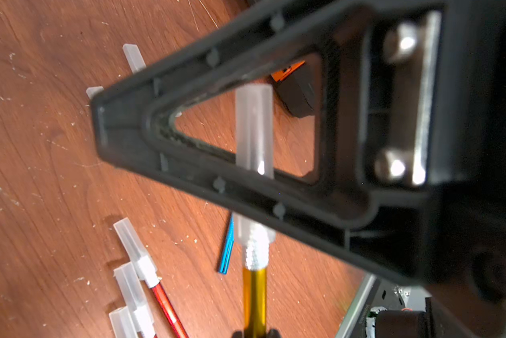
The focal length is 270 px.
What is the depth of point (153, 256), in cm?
19.6
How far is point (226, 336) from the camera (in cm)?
21.7
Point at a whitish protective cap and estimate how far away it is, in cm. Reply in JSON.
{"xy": [141, 260], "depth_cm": 18.1}
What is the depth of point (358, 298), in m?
0.353
